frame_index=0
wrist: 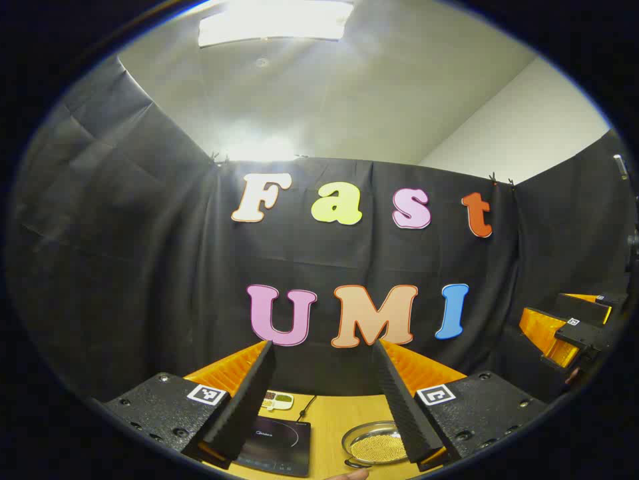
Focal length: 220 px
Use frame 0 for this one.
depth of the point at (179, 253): 78.9 cm.
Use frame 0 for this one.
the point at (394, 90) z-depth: 126.7 cm.
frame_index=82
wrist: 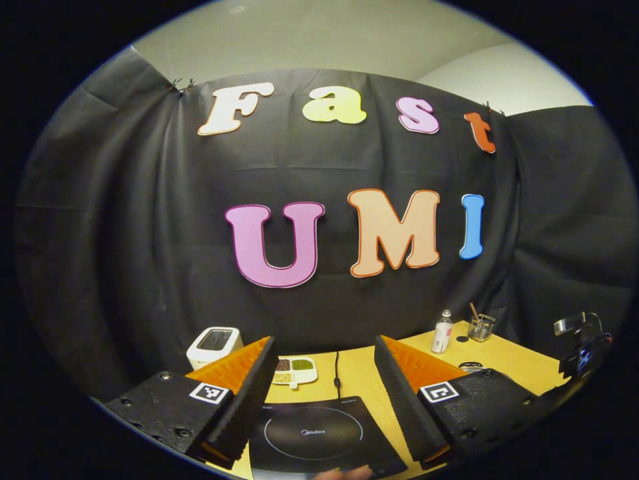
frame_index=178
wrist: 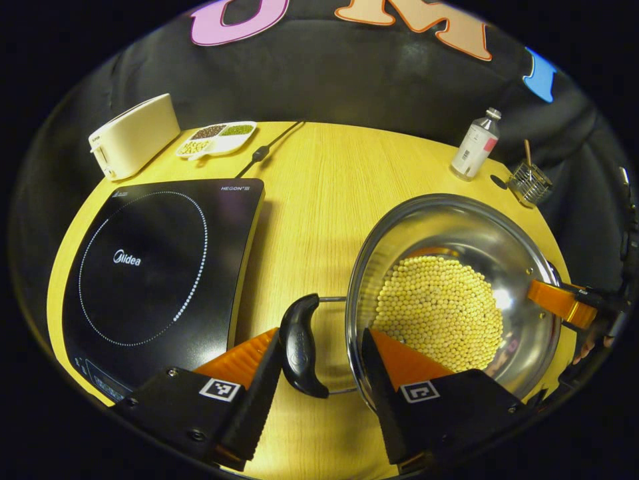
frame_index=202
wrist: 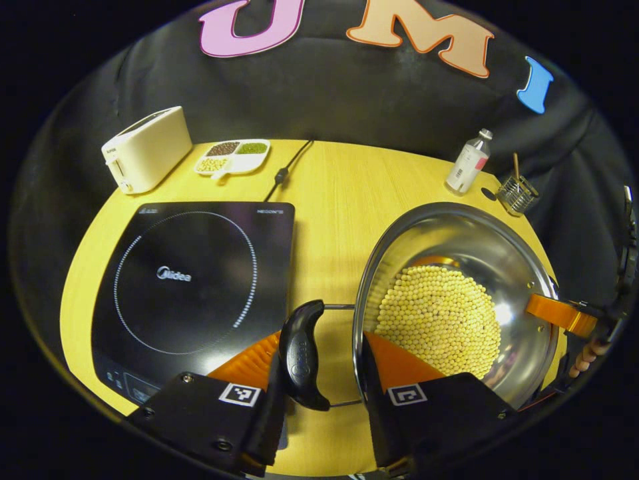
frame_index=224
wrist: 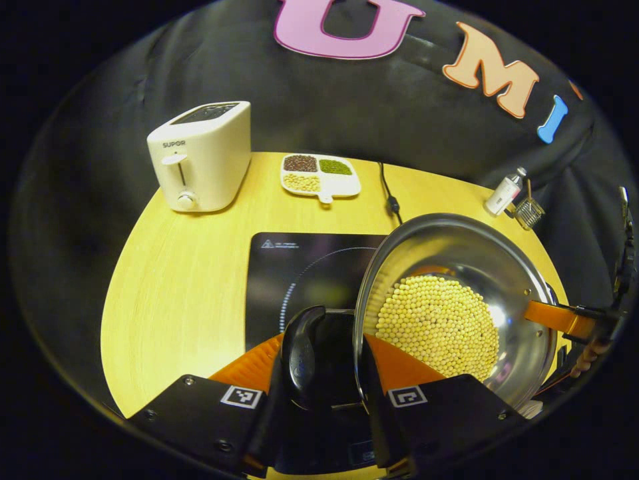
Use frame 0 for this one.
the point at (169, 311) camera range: 68.8 cm.
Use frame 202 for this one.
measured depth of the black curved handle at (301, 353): 9.9 cm.
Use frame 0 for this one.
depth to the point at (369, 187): 92.8 cm.
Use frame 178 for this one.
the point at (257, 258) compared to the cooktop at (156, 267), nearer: The cooktop at (156, 267).
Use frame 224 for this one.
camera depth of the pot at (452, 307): 18.9 cm.
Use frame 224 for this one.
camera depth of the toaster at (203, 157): 22.3 cm.
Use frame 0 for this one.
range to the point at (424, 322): 74.2 cm.
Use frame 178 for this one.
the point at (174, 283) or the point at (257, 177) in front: The point at (174, 283).
